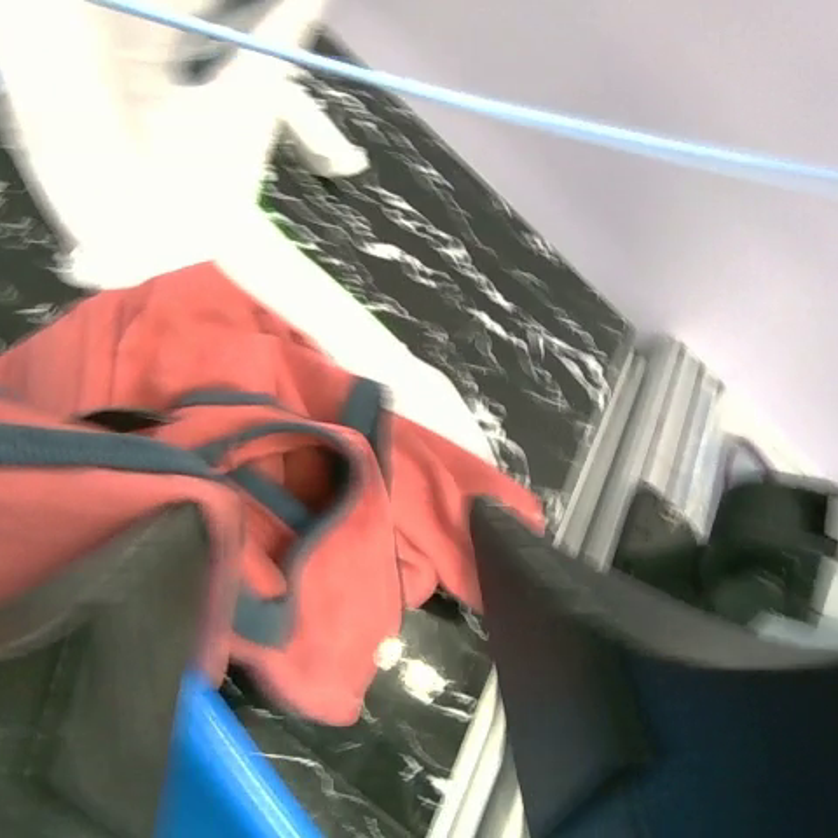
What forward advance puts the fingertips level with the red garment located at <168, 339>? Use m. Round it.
0.16
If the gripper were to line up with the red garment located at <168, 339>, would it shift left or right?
left
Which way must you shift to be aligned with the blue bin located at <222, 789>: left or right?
left
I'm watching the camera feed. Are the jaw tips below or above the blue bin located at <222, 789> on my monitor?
above
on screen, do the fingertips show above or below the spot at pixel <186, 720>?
above
